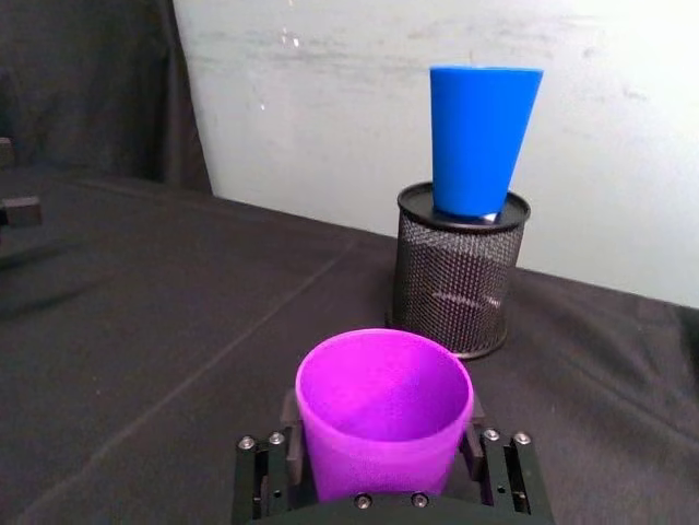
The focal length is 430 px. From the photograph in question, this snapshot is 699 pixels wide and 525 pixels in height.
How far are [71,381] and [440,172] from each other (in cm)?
26.1

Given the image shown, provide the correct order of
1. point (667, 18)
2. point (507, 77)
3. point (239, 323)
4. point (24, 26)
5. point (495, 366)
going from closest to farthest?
point (507, 77), point (495, 366), point (239, 323), point (667, 18), point (24, 26)

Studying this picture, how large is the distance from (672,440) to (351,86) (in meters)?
0.63

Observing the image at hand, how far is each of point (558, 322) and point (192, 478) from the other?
27.1cm

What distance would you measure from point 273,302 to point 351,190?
476 millimetres

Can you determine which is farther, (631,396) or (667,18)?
(667,18)

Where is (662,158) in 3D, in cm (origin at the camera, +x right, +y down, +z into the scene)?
(38.6, -12.9, 52.5)

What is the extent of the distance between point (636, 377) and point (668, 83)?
40.4cm

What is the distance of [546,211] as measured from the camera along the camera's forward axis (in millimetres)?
624

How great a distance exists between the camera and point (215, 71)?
0.84m

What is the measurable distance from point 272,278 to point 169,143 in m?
0.61

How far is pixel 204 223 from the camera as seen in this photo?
0.49 meters

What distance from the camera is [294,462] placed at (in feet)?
0.43

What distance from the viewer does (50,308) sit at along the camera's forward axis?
1.091 ft

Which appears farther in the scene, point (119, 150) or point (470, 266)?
point (119, 150)

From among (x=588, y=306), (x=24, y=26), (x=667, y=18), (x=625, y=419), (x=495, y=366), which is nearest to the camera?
(x=625, y=419)

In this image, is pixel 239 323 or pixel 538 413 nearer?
pixel 538 413

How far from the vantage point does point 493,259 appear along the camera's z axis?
0.26m

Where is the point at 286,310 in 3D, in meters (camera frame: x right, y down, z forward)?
(-0.049, 0.037, 0.336)

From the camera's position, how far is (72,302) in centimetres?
34.1

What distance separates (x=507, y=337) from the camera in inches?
12.19

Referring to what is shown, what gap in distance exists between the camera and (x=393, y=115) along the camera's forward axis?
685 mm

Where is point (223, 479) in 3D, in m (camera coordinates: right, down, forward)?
(-0.061, 0.105, 0.207)
